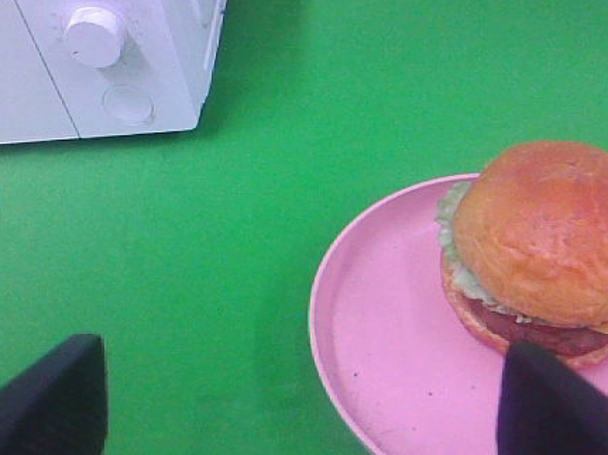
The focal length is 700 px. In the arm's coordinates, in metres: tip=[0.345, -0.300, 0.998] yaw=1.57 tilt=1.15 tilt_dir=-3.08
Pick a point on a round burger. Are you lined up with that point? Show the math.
Round burger: pixel (557, 251)
Where the gripper would land, going straight down: below the picture
Gap right in the picture ≈ 0.098 m
Gap up in the picture ≈ 0.142 m
Picture right, in the arm's axes = (cos(yaw), sin(yaw)) = (cos(1.57), sin(1.57)) = (0.001, 1.000)
Picture up, in the arm's axes = (-sin(yaw), cos(yaw)) = (-1.000, 0.001)
Move = gap right × picture right + gap up × picture up = 0.098 × (0.001, 1.000) + 0.142 × (-1.000, 0.001) = (-0.142, 0.098) m
New position = tip + move = (0.345, -0.300) + (-0.142, 0.098) = (0.203, -0.202) m
Distance to move = √((-0.142)² + 0.098²) = 0.173 m
Lined up (within 0.02 m)? 0.173 ≥ 0.02, so no
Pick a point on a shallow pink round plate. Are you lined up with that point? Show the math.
Shallow pink round plate: pixel (385, 358)
Where the gripper would land, going straight down: below the picture
Gap right in the picture ≈ 0.020 m
Gap up in the picture ≈ 0.155 m
Picture right, in the arm's axes = (cos(yaw), sin(yaw)) = (cos(1.57), sin(1.57)) = (0.001, 1.000)
Picture up, in the arm's axes = (-sin(yaw), cos(yaw)) = (-1.000, 0.001)
Move = gap right × picture right + gap up × picture up = 0.020 × (0.001, 1.000) + 0.155 × (-1.000, 0.001) = (-0.155, 0.020) m
New position = tip + move = (0.345, -0.300) + (-0.155, 0.020) = (0.190, -0.280) m
Distance to move = √((-0.155)² + 0.020²) = 0.156 m
Lined up (within 0.02 m)? 0.156 ≥ 0.02, so no
